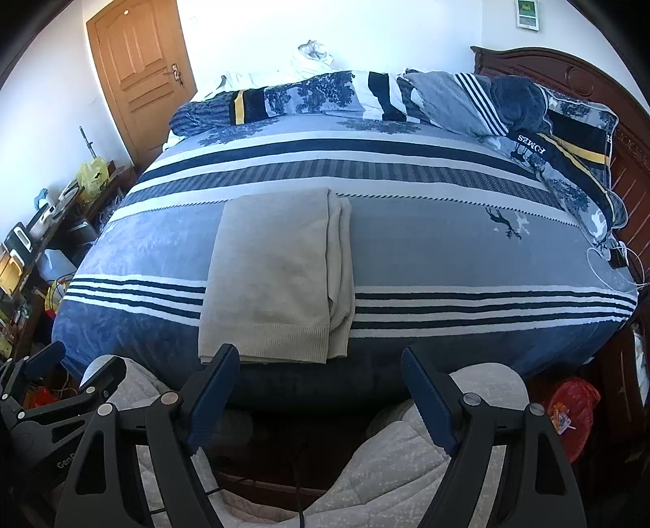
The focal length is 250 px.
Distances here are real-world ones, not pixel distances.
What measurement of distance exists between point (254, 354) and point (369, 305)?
18.4 cm

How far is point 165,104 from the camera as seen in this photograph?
1.46 m

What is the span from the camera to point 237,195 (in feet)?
1.86

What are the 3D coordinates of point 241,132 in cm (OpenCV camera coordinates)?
(-33.9, -60.7, 86.5)

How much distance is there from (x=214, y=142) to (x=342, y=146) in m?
0.55

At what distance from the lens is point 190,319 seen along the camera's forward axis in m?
0.37

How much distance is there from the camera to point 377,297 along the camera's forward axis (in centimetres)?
38.2

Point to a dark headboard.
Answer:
[568, 81]

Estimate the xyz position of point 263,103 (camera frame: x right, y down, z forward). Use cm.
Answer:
(-26.5, -77.0, 87.4)

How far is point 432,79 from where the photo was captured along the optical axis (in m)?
0.65

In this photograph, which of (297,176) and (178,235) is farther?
(297,176)

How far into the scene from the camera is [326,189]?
454 millimetres

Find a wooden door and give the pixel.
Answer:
[138,77]

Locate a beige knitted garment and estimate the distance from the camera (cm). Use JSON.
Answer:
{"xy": [276, 280], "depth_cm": 36.7}

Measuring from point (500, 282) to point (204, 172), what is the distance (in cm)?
85.3

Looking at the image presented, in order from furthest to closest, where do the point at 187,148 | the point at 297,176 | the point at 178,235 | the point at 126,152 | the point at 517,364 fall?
the point at 126,152 > the point at 187,148 > the point at 297,176 > the point at 178,235 > the point at 517,364

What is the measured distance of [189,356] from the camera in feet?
1.11

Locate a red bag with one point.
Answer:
[577, 406]

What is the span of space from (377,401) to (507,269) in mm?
350

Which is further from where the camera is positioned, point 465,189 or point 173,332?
point 465,189

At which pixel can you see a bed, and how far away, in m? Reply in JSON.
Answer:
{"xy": [406, 252], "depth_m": 0.429}

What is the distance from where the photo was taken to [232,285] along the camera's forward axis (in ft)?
1.22
